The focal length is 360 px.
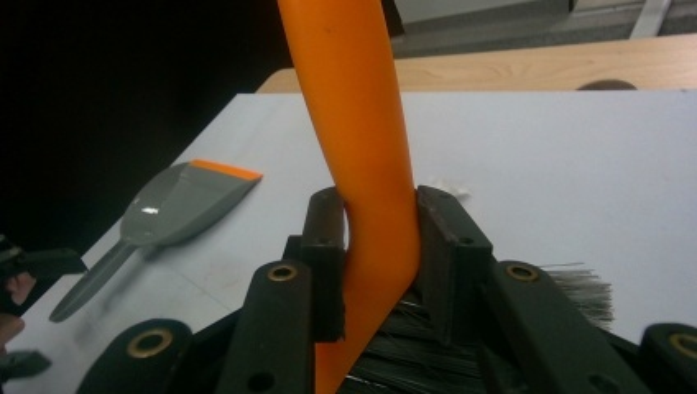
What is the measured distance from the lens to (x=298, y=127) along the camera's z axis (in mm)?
480

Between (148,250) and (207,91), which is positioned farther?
(207,91)

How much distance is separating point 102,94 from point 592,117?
0.836 meters

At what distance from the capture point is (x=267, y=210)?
39.7 centimetres

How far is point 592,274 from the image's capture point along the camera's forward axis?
0.212 metres

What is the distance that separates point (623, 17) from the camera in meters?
1.274

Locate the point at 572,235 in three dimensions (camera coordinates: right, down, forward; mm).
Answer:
(147, 26, 232)

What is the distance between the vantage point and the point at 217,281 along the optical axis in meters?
0.360

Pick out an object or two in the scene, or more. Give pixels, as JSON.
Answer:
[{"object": "bristles", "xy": [411, 345]}, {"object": "orange handle", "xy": [362, 123]}]

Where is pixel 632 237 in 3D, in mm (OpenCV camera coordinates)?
(173, 25, 216)

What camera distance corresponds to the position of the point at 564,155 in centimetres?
27.1

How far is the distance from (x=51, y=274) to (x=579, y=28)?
5.494 ft

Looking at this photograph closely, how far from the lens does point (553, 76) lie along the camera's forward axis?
35.2cm

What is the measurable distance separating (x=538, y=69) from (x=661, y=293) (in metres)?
0.256

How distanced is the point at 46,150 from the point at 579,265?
84.1 cm

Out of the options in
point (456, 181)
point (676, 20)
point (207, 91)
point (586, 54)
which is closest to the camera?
point (456, 181)

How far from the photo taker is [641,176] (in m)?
0.236

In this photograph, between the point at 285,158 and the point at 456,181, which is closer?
the point at 456,181
